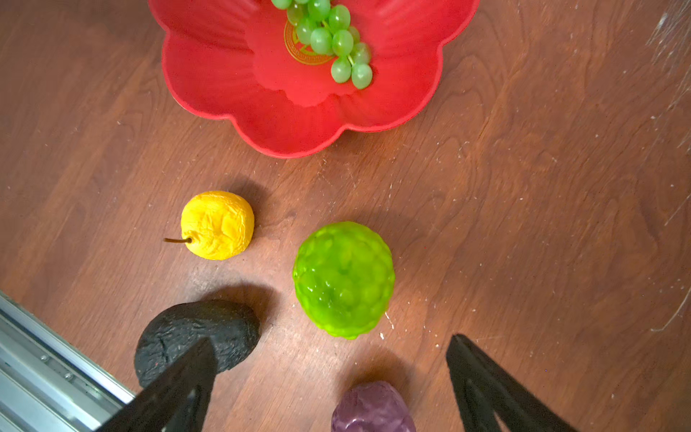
> How far must the jaws travel forward to reach the level of the fruit bowl at column 241, row 72?
about 7.9 in
> Estimate the sideways and vertical offset of the fruit bowl at column 241, row 72 from the gripper's line of sight.
left 3.3 in; up 3.7 in
> Given the gripper's current pointing direction, how far ahead of the fingertips is the purple bulb at column 370, row 410?
about 1.2 in
